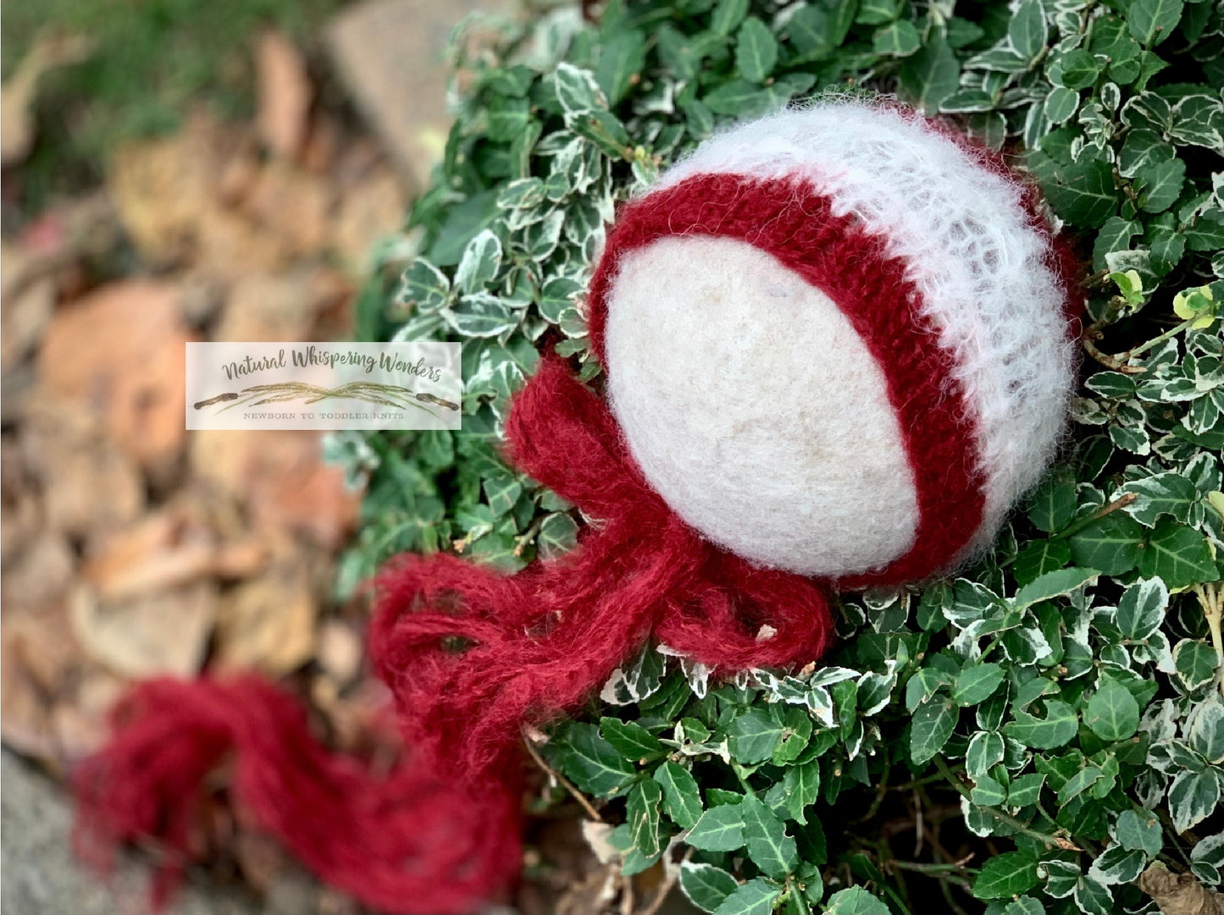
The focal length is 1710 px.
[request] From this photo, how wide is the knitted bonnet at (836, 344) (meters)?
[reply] 0.116 m.
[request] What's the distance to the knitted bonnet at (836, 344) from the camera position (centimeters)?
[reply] 40.2 cm.
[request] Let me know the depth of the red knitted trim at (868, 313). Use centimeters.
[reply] 39.9 cm.
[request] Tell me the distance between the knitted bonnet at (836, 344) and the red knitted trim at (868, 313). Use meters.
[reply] 0.010 m.
